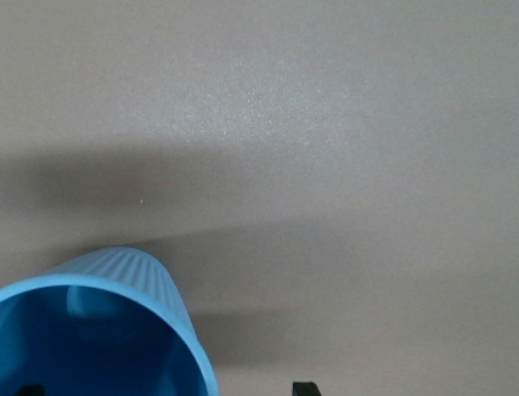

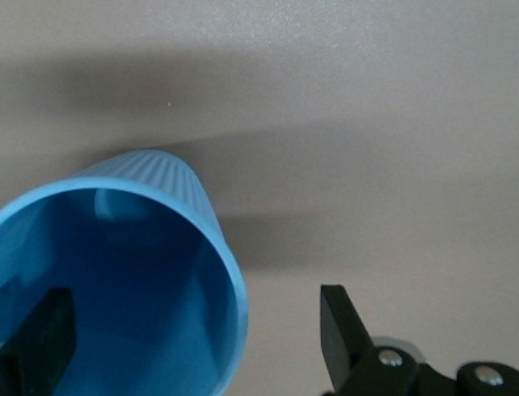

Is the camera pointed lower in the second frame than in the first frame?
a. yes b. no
a

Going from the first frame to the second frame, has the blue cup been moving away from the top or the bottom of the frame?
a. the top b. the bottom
b

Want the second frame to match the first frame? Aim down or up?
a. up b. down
a

